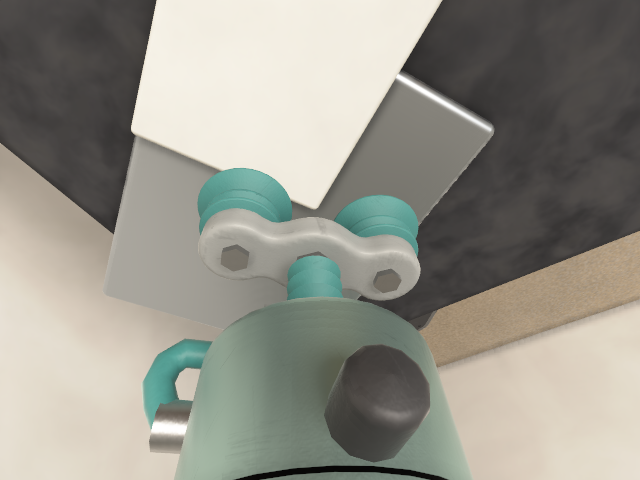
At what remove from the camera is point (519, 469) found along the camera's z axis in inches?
53.78

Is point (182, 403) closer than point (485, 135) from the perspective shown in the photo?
Yes

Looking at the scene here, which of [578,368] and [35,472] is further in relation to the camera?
[578,368]

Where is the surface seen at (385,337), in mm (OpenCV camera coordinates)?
(12, 17, 64)

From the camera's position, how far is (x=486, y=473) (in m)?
1.413

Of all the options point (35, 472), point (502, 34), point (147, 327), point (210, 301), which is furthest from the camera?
point (147, 327)

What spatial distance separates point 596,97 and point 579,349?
1608mm

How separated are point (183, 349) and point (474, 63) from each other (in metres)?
0.292

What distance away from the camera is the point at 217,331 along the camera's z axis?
50.75 inches

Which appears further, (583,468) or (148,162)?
(583,468)

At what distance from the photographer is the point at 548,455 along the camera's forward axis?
1347 mm

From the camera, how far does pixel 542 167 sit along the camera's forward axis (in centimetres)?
33.1

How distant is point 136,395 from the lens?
924mm

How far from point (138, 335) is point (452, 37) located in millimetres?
1033

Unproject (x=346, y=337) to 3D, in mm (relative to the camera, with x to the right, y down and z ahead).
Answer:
(4, 16, 62)

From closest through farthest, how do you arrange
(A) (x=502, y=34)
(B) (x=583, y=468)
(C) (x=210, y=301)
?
(A) (x=502, y=34)
(C) (x=210, y=301)
(B) (x=583, y=468)

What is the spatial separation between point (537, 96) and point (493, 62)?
4.9cm

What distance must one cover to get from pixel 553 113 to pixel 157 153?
1.070ft

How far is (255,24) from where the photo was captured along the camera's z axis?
0.768 feet

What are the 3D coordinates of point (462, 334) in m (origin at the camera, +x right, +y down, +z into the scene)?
(0.645, 0.428, 1.658)

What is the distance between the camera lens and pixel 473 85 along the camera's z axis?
0.287 meters

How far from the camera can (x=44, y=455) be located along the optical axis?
2.323 feet

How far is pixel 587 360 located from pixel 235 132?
5.773 feet
